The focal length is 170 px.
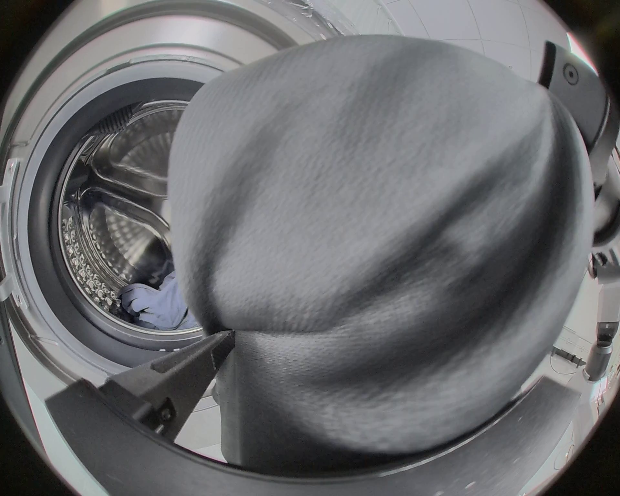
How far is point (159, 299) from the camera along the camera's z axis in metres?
0.221
